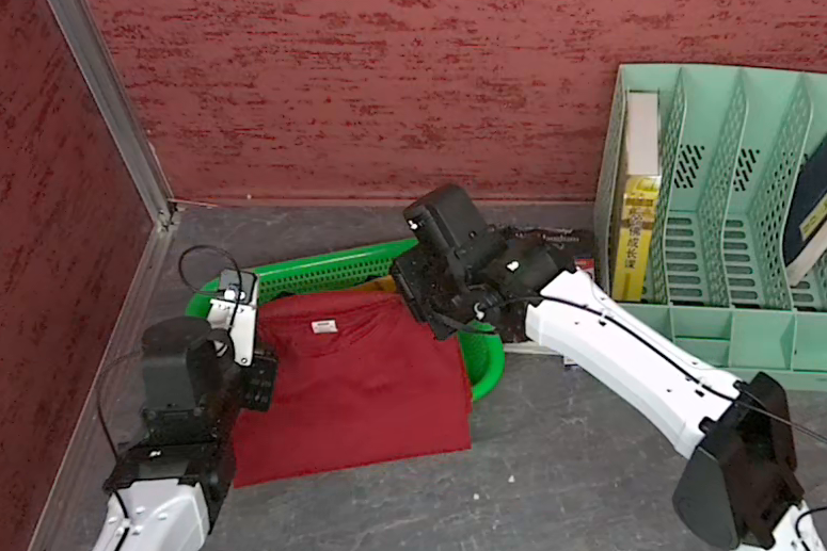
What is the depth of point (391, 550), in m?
0.888
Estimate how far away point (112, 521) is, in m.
0.547
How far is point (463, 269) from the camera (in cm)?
70.3
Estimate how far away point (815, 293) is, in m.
1.122
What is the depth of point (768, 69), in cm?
104.8
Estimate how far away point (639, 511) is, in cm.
92.0
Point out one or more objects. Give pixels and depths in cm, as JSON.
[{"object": "dark blue book in organizer", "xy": [825, 194], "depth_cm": 104.8}]
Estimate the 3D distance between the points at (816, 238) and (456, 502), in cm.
59.5
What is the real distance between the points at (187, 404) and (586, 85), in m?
0.700
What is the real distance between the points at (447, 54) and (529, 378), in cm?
45.5
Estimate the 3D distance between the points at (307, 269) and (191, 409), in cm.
41.6
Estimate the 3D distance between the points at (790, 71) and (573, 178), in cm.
35.2
